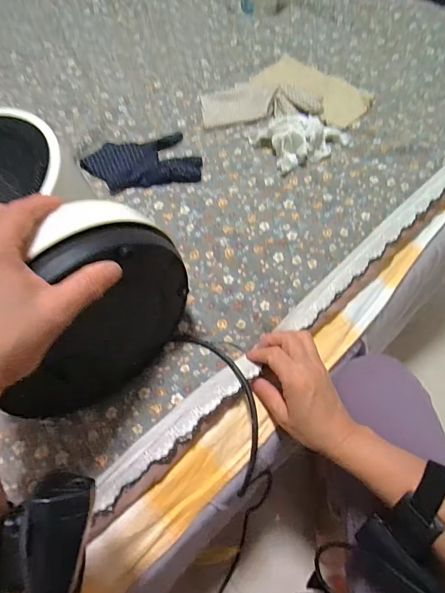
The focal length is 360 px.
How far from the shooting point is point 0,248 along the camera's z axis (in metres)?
0.211

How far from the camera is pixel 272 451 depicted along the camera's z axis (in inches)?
16.28

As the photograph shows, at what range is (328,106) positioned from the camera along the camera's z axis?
0.536 meters

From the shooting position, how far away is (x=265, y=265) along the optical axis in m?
0.430

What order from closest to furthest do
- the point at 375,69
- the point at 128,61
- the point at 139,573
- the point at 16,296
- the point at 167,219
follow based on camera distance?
the point at 16,296 < the point at 139,573 < the point at 167,219 < the point at 375,69 < the point at 128,61

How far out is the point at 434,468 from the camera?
0.332 meters

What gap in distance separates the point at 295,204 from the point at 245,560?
687mm

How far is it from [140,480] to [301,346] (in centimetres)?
20.9

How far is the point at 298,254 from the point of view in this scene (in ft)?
1.434

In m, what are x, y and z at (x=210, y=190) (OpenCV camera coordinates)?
(-0.016, -0.139, 0.476)

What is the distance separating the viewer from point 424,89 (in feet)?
1.857

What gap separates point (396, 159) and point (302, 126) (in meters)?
0.138

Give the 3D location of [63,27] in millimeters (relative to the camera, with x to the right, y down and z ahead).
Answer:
(-321, -543, 732)

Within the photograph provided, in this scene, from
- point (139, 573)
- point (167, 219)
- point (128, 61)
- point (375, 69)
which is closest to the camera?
point (139, 573)

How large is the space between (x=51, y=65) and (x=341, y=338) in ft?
2.309

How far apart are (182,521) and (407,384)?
29.5cm

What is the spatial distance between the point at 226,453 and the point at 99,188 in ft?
1.213

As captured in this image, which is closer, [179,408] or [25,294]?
[25,294]

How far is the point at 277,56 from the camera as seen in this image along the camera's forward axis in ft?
2.036

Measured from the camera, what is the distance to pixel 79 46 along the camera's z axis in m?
0.679

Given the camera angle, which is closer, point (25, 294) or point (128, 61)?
point (25, 294)

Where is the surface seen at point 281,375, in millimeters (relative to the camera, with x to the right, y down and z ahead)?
(60, 81, 372)
